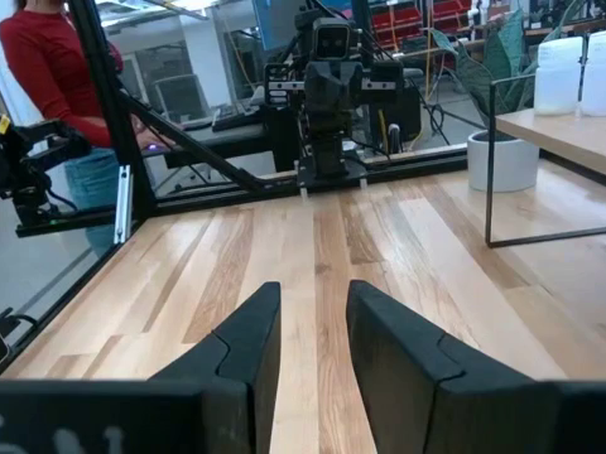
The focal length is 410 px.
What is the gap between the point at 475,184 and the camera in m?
0.656

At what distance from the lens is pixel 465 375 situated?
0.062 metres

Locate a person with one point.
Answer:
[58,68]

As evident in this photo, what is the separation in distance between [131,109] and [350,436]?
64.8 centimetres

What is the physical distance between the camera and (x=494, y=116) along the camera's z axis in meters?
0.417

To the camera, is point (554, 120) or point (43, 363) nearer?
point (554, 120)

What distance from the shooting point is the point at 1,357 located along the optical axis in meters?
0.390

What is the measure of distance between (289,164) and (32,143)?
24.39 inches

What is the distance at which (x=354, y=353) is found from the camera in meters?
0.097

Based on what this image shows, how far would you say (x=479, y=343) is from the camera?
33.8 centimetres

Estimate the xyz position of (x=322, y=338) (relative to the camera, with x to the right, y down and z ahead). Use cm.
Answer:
(1.7, 10.1, 37.2)

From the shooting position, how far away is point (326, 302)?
0.425 metres

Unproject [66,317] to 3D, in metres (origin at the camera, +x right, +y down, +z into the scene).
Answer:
(-0.287, 0.109, 0.474)

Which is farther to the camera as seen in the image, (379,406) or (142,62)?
(142,62)

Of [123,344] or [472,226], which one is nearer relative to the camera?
[123,344]

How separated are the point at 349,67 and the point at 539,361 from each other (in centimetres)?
39.4

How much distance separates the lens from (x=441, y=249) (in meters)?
0.490

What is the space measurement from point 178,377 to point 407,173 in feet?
2.443
